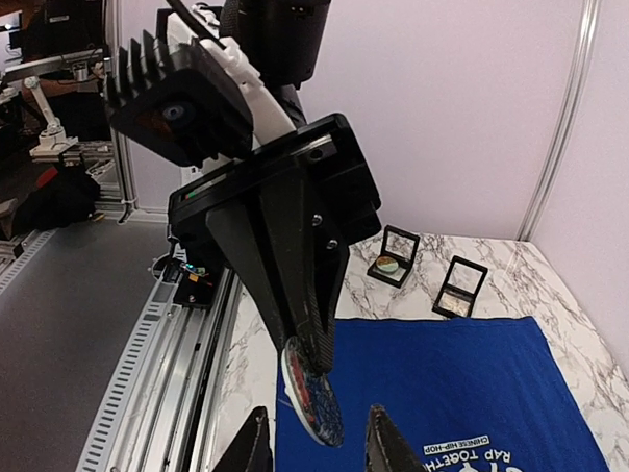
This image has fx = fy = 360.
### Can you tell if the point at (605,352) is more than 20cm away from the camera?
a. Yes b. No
a

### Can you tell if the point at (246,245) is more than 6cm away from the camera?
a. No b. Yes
b

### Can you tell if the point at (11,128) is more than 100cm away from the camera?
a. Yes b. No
a

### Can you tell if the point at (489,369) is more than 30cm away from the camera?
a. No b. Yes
b

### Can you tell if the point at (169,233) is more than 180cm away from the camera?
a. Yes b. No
b

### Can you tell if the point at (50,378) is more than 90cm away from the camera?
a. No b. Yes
a

